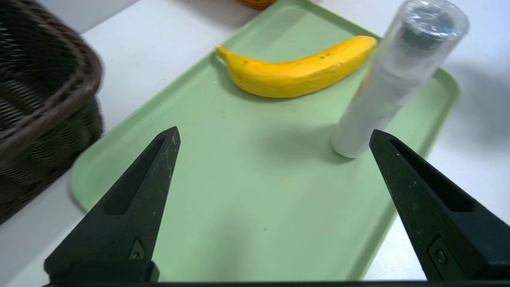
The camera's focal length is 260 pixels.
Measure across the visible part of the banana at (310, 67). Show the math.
True size: about 16.4 cm
Endpoints: (228, 73), (363, 64)
Size in pixels = sqrt((363 - 228)^2 + (73 - 64)^2) = 135 px
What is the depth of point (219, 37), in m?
0.356
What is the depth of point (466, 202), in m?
0.079
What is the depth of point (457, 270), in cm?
7.0
